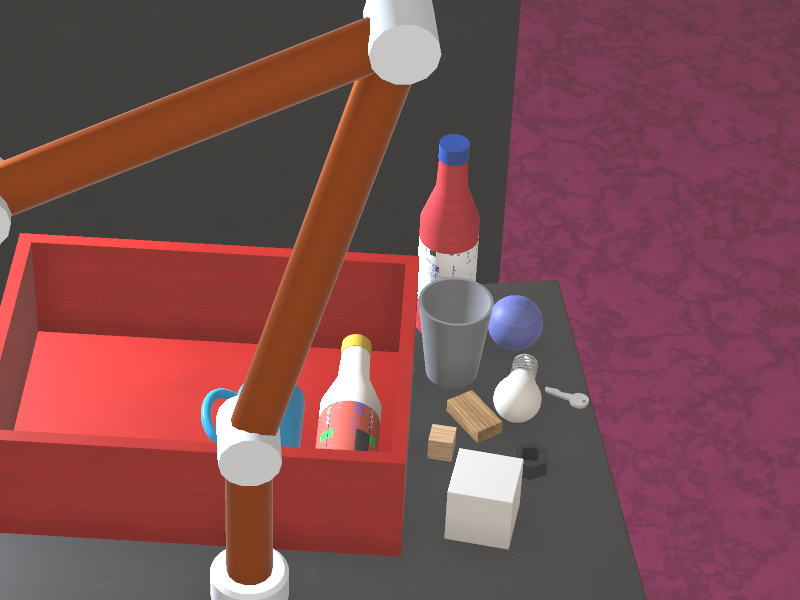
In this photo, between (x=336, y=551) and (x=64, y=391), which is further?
(x=64, y=391)

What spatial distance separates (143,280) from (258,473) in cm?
41.8

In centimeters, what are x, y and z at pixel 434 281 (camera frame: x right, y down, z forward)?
(3.5, -1.9, 247.3)

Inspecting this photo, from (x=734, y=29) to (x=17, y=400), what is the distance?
88.76 inches

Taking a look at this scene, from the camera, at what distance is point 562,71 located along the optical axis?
4260mm

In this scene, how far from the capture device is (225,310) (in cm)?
250.1

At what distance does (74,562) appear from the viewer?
2.287m

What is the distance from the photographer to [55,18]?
2754mm

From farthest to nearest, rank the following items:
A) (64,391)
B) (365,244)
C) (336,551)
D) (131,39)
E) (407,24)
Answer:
(365,244)
(131,39)
(64,391)
(336,551)
(407,24)

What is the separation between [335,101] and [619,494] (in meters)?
0.864

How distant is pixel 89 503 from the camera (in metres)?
2.282

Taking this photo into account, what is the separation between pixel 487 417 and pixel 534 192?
158.9 cm

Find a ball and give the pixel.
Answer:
(515,323)

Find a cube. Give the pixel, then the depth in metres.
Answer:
(483, 498), 2.283 metres

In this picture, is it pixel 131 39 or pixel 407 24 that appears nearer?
pixel 407 24

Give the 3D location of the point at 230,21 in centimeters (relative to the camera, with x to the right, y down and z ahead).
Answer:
(-19.1, -31.5, 278.6)

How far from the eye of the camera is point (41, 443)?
2236 mm

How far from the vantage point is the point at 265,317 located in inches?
98.58

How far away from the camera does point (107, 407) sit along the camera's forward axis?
2.446 m
